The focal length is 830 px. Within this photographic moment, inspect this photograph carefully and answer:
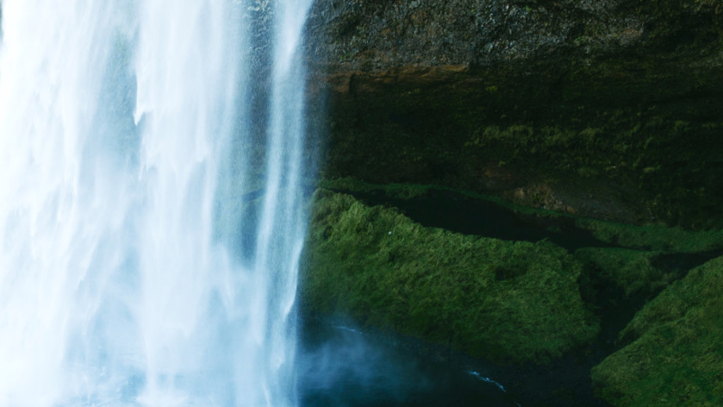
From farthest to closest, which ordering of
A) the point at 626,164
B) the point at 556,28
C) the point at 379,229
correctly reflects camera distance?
the point at 379,229 > the point at 626,164 > the point at 556,28

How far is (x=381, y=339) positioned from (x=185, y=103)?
10.2m

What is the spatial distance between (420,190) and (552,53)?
9.65 metres

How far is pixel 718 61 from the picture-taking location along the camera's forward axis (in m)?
22.0

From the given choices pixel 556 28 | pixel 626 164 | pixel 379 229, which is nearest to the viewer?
pixel 556 28

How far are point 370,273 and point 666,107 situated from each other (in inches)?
469

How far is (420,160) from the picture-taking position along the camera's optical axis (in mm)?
31468

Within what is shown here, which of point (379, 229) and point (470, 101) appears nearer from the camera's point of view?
point (470, 101)

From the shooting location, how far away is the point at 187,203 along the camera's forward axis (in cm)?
2598

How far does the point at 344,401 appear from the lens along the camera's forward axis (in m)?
23.4

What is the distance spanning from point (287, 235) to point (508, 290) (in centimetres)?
781

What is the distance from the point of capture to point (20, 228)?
27156mm

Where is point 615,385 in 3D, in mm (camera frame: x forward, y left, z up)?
(23105, -7187, -5140)

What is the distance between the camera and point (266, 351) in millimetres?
25240

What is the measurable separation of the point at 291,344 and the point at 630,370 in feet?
35.5

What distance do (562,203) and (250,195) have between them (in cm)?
1309

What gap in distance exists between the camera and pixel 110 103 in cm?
2704

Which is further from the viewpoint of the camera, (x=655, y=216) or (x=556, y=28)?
(x=655, y=216)

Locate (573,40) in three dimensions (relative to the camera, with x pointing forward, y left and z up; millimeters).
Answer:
(23197, -5781, 4358)

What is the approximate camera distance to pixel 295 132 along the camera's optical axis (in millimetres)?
29565

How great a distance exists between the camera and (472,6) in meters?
23.8

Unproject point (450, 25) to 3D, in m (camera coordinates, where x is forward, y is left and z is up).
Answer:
(24.46, -2.55, 5.02)

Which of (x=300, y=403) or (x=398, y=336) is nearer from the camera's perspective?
(x=300, y=403)
